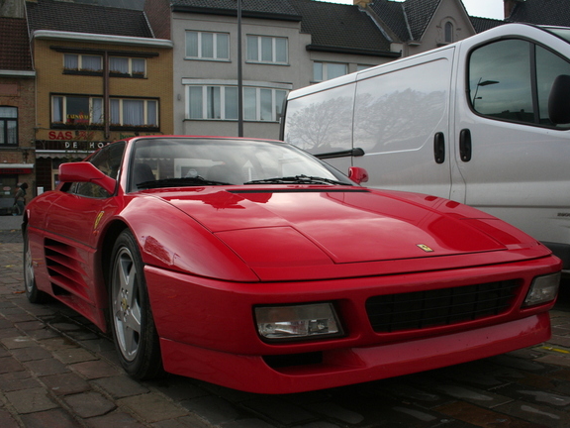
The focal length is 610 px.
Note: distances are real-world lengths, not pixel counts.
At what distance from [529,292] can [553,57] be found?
239cm

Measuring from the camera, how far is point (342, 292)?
2123mm

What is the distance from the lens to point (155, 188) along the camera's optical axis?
10.8ft

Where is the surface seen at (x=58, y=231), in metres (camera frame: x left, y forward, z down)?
(1.45, 3.90, 0.11)

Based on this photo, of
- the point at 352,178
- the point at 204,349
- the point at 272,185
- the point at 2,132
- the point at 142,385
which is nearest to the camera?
the point at 204,349

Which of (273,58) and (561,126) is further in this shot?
(273,58)

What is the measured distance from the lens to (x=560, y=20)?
37745mm

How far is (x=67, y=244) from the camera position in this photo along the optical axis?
12.0 feet

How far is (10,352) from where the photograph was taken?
3.34m

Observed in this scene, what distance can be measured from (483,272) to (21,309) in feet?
11.7

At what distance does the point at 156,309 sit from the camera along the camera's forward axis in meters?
2.46

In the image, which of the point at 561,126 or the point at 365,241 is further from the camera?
the point at 561,126

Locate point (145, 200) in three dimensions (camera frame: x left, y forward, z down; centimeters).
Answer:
(67, 293, -6)

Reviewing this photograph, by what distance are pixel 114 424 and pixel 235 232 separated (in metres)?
0.85

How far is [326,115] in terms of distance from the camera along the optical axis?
6.86 metres

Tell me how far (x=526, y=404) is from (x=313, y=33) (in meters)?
33.0

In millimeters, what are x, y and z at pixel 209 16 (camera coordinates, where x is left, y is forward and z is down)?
(3828, 30662, -9986)

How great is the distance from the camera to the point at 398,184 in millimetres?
5651

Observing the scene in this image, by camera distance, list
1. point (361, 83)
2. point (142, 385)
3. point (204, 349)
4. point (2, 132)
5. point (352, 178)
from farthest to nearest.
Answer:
1. point (2, 132)
2. point (361, 83)
3. point (352, 178)
4. point (142, 385)
5. point (204, 349)

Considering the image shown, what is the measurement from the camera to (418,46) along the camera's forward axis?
34715 millimetres

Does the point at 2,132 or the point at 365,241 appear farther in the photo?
the point at 2,132

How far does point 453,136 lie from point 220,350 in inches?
137

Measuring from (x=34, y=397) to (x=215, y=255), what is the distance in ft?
3.52
